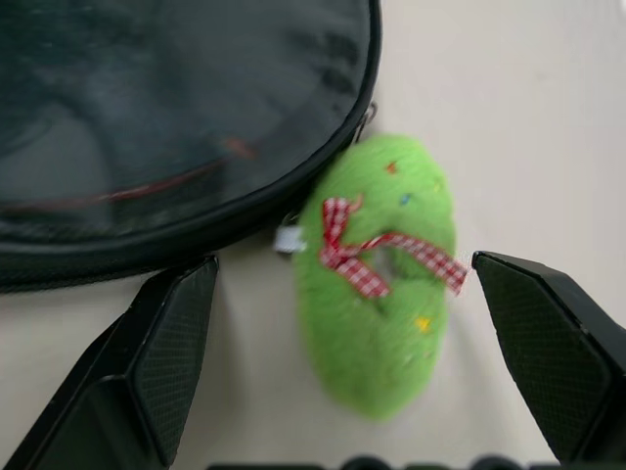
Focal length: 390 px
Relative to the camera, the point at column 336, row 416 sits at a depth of 0.108 m.
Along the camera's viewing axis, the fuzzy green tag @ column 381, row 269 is 0.104 m out.
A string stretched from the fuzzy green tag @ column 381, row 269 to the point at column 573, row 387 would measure 0.050 m.
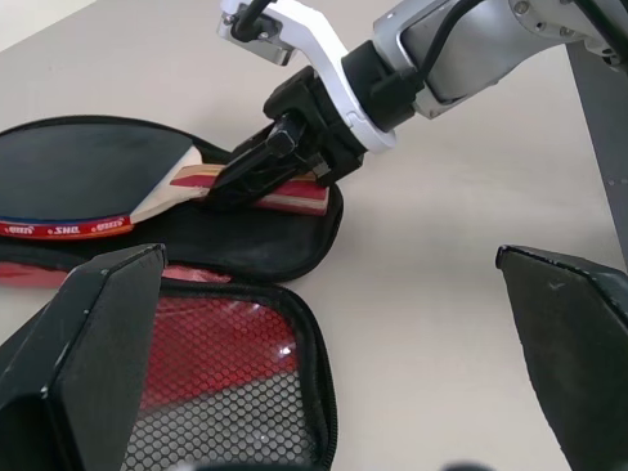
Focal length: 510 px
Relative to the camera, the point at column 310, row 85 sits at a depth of 0.266 m.
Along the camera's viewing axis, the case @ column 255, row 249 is 0.298 m out.
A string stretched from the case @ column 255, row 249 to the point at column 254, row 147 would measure 0.060 m.
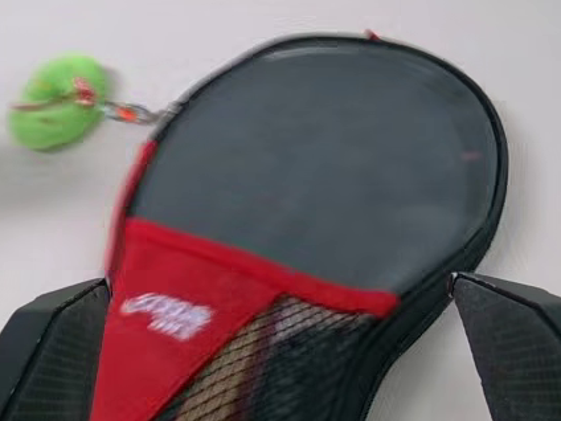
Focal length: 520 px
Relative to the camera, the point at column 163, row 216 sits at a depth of 0.247 m.
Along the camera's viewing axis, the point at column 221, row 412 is 0.180 m out.
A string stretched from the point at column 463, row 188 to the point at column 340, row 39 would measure 0.123 m.
